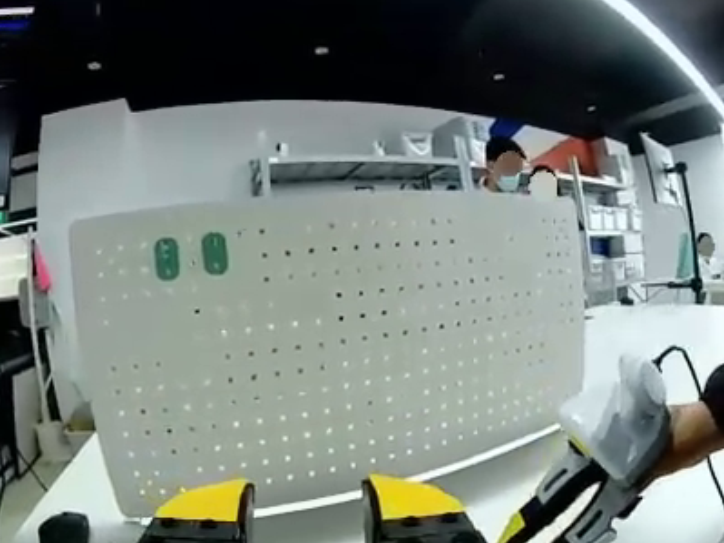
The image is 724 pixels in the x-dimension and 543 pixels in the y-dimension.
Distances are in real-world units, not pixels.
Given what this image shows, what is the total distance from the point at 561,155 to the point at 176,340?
192.86 inches

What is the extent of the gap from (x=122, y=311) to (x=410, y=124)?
3522 mm

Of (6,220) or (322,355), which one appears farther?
(6,220)

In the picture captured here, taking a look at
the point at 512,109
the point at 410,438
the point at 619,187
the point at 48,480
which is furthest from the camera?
the point at 619,187

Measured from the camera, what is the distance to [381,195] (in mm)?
448

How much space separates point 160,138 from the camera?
8.572ft

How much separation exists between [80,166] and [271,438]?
115.19 inches

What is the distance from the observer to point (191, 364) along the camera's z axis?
36.8cm

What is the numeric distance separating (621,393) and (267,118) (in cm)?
320.7

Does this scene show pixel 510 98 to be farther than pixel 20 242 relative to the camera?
Yes

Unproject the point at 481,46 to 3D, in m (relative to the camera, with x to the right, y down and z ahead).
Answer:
(1.013, -1.787, 2.591)

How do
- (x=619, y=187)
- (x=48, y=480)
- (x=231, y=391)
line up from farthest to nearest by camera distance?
(x=619, y=187)
(x=48, y=480)
(x=231, y=391)

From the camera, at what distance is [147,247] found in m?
0.36

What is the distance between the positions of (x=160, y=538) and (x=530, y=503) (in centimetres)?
31.5

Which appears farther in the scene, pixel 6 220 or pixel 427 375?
pixel 6 220

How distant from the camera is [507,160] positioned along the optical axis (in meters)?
1.85

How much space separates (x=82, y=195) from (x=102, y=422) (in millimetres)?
2728

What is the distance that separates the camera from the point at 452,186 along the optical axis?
11.112 ft

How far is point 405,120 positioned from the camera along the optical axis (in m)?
3.45

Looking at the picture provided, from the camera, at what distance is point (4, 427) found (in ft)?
4.44

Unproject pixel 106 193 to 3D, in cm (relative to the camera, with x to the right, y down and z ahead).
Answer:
(-186.8, -62.3, 235.9)

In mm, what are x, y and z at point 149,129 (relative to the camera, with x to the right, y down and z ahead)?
(-1639, -1170, 2579)

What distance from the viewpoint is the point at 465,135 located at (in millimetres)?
2893
